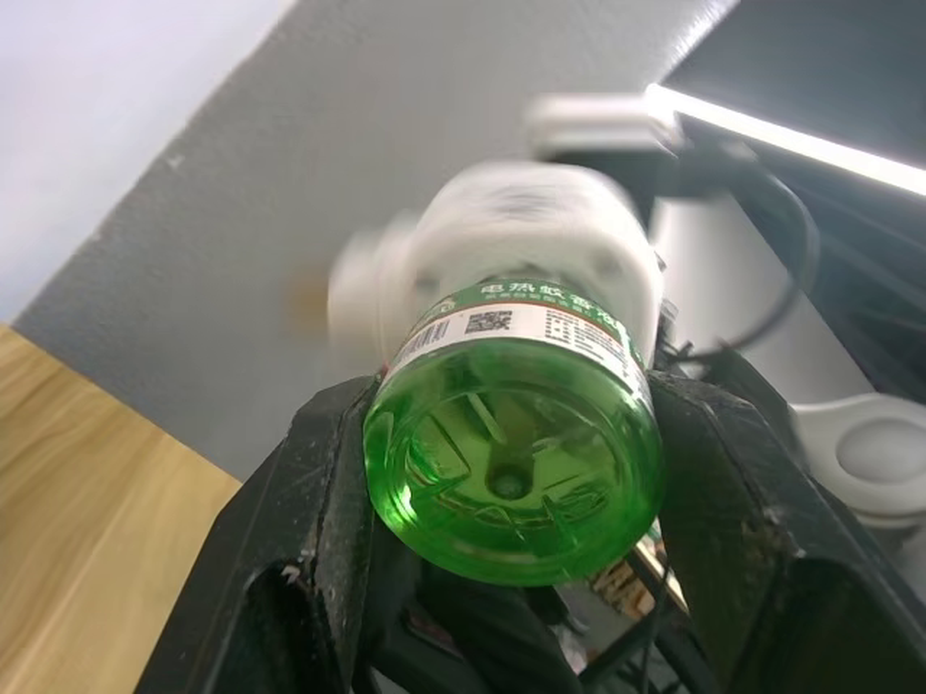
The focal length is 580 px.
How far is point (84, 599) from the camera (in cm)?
33.8
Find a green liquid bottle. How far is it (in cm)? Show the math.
Pixel: (512, 448)
Edges: (488, 282), (531, 584)
Size in the image = √((531 - 488)² + (584 - 282)²) = 305 px
True size ≈ 4.7 cm
Distance from the camera = focal length × true size / size in the image = 580 × 4.7 / 305 = 8.9 cm
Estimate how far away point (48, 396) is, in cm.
44.9
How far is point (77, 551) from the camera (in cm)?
35.9
